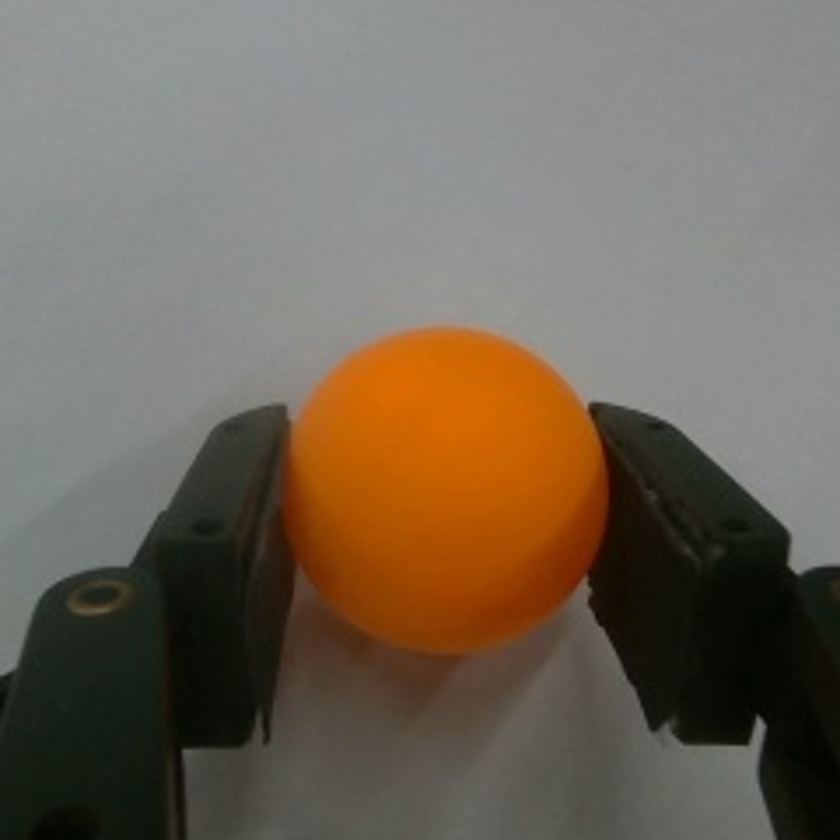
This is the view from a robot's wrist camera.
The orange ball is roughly 0.035 metres across.
